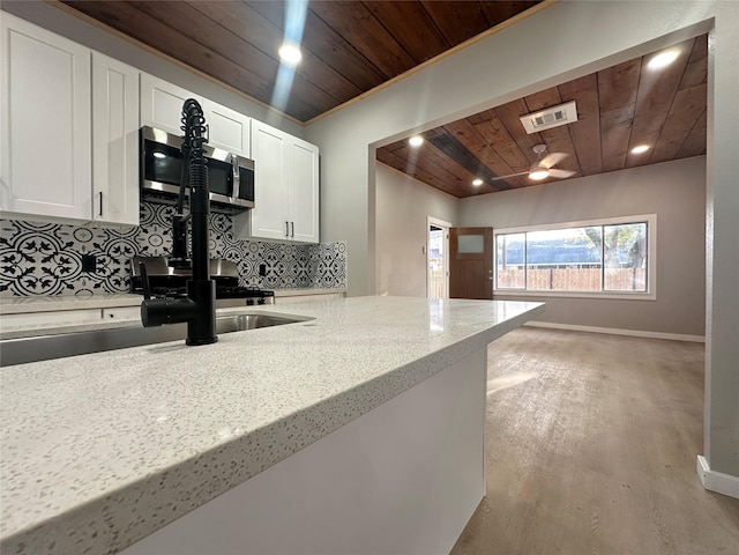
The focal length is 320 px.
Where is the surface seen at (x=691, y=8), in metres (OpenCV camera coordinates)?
(1.55, -1.29, 1.54)

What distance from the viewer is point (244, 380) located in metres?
0.42

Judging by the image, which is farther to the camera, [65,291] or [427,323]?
[65,291]

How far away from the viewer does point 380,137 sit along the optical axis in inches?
110

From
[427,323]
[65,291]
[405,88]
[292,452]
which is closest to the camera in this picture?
[292,452]

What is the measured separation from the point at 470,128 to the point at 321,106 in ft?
5.16

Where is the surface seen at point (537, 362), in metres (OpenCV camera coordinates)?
(1.92, 0.97, 3.66)

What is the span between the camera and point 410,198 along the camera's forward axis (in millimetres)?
5191

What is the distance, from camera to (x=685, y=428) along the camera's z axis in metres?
2.13

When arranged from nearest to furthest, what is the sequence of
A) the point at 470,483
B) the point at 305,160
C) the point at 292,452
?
the point at 292,452
the point at 470,483
the point at 305,160

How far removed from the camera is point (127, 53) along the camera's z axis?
2.23m

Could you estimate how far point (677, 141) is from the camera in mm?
3850

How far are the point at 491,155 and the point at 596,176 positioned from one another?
7.51 ft

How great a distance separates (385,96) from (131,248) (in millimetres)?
2312

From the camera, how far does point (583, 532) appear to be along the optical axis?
4.36 ft

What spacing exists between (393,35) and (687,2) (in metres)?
1.54

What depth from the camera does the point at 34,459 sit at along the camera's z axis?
0.24 metres

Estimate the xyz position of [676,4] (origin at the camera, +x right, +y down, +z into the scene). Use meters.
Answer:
(1.51, -1.35, 1.58)

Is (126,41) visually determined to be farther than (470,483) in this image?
Yes

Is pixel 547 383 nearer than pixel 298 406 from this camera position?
No

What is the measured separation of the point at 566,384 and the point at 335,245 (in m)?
2.52

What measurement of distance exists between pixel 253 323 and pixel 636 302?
19.2 feet

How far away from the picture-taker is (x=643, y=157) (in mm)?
4418
